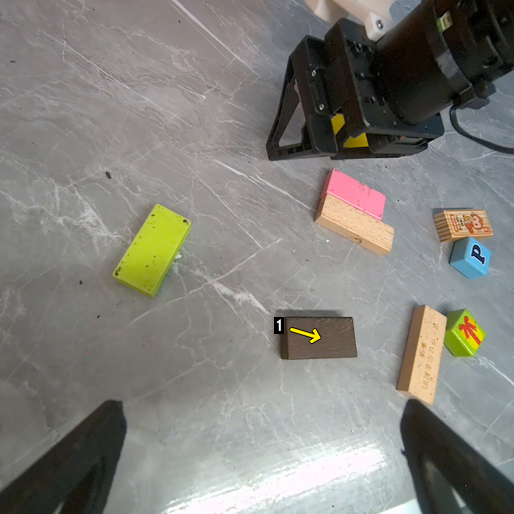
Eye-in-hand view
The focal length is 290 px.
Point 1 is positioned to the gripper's right.
